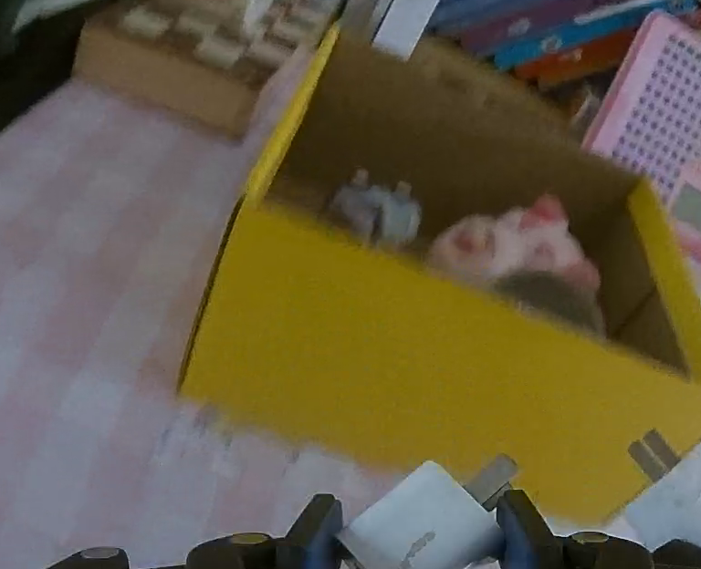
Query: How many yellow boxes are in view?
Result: There is one yellow box.
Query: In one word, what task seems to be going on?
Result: Packing
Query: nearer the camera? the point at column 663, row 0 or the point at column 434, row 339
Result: point at column 434, row 339
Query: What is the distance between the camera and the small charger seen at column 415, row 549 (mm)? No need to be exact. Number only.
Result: 123
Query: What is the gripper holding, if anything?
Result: It is holding a white, blocky object that looks like a plug adapter.
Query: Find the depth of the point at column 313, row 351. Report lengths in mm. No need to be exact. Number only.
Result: 281
